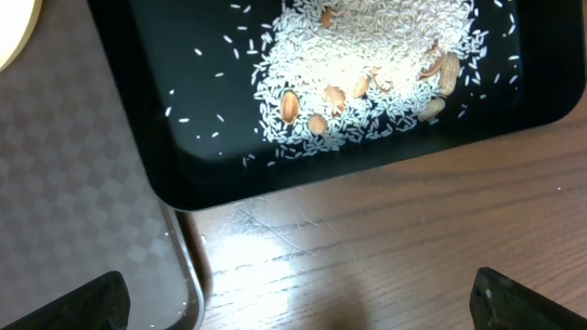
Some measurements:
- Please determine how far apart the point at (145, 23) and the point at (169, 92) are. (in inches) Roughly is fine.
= 2
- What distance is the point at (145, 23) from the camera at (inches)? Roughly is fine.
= 9
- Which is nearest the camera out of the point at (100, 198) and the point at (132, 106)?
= point at (132, 106)
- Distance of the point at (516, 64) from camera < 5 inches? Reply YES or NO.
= NO
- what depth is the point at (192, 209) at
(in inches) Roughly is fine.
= 8
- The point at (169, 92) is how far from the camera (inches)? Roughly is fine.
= 9
